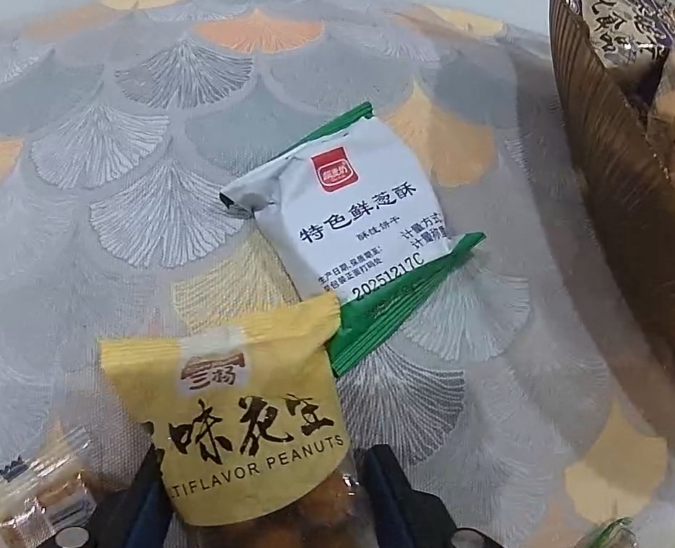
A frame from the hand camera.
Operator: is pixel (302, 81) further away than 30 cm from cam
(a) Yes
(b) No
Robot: b
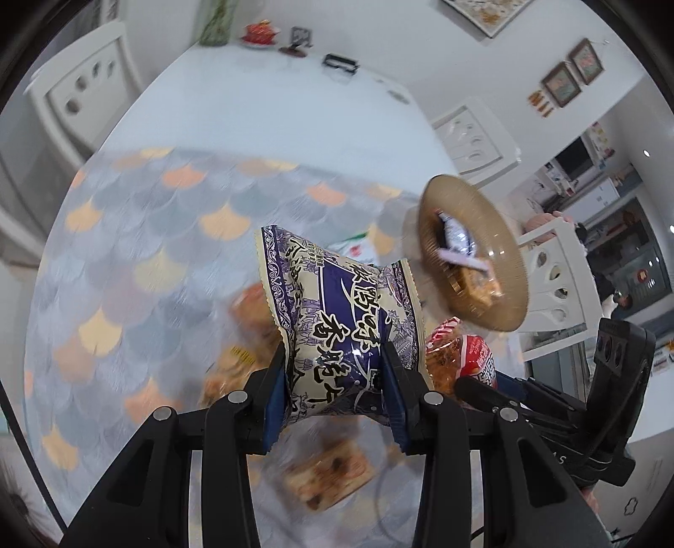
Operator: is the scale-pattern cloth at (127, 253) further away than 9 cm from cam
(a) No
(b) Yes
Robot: b
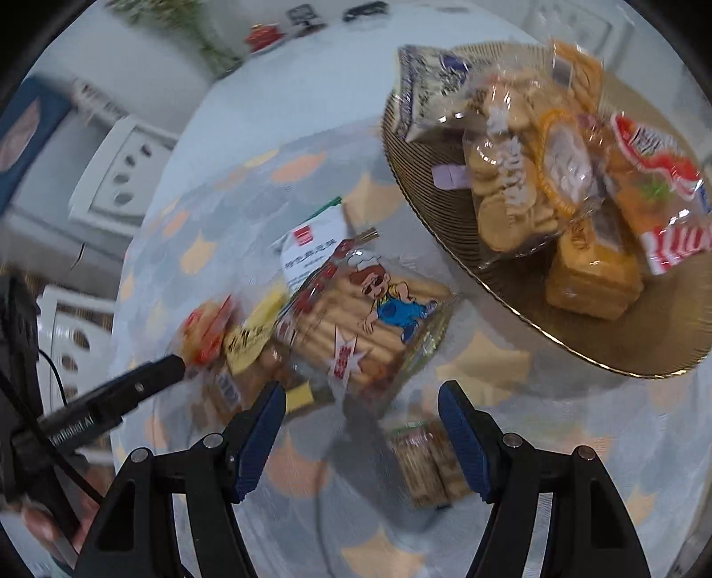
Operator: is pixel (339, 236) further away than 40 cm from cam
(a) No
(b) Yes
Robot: a
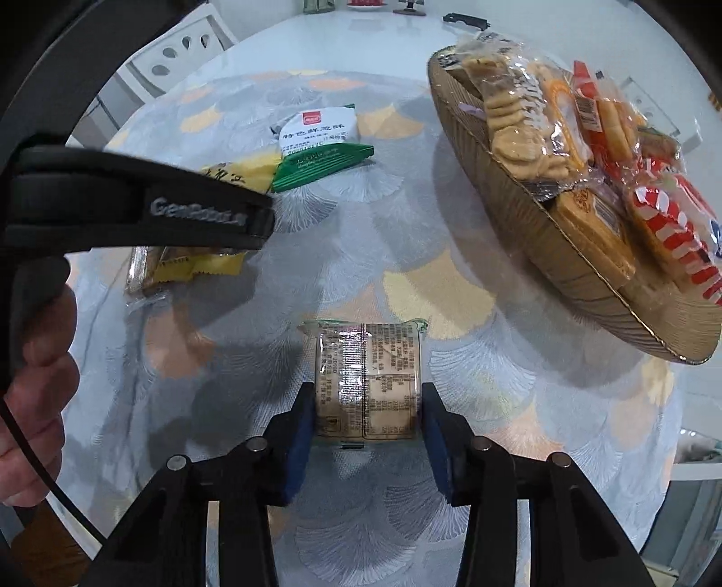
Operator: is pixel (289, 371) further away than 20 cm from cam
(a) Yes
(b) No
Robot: b
